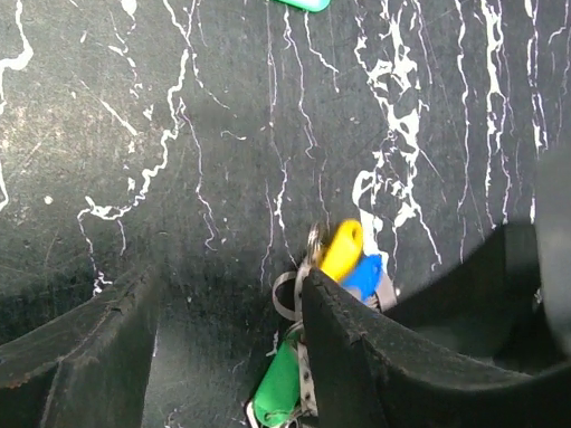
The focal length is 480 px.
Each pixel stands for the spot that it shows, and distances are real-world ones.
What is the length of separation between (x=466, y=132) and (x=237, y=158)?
0.592ft

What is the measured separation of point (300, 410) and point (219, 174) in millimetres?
117

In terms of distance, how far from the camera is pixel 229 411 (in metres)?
0.21

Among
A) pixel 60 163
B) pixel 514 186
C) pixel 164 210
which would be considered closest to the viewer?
pixel 60 163

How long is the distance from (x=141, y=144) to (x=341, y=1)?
0.14 meters

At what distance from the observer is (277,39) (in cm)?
22.8

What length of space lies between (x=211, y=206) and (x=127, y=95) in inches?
2.25

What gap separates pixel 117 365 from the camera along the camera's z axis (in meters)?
0.09

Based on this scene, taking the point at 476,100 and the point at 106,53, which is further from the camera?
the point at 476,100

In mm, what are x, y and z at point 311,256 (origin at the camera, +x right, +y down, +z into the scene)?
(12, 21, 244)

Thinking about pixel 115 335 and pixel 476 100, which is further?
pixel 476 100

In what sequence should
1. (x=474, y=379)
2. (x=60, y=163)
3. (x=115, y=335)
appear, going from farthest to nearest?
(x=60, y=163) → (x=115, y=335) → (x=474, y=379)

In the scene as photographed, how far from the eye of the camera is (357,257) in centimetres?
25.1

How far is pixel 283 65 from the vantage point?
23.1 centimetres

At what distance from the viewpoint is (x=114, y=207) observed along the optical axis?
0.18 meters

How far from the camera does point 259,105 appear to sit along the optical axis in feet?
0.73

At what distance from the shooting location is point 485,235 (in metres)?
0.34

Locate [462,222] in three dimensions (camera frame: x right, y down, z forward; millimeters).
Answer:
(114, 6, 327)

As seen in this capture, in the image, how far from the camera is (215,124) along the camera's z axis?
0.681 ft

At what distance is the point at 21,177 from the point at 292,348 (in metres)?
0.14

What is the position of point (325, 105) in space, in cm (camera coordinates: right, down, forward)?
(2.0, -5.5, 24.8)

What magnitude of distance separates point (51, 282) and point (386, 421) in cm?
13.8

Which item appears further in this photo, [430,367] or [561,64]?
[561,64]
